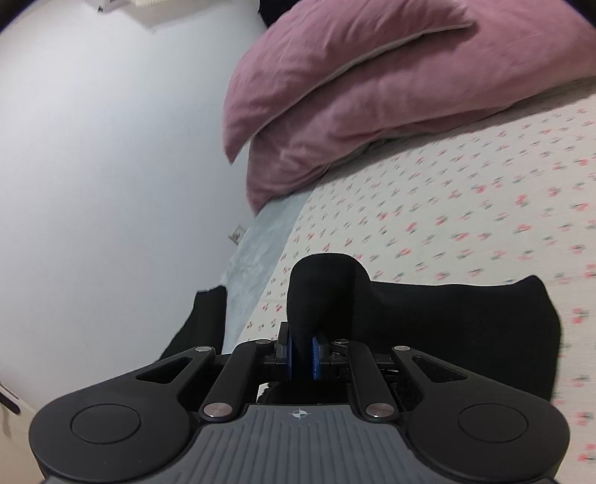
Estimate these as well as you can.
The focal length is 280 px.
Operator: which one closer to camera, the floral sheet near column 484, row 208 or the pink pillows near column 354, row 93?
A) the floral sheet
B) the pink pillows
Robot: A
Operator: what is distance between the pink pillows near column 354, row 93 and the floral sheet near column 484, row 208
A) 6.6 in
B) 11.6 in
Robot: B
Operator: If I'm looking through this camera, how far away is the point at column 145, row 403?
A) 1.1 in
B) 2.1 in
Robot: B
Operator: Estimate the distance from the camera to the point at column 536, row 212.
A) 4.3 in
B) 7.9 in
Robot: B
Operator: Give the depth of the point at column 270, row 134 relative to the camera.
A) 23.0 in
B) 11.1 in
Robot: A
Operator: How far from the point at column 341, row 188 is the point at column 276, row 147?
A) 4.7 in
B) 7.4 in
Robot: B
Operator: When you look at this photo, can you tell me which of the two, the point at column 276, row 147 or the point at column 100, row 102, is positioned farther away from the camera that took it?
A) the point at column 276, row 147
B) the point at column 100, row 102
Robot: B
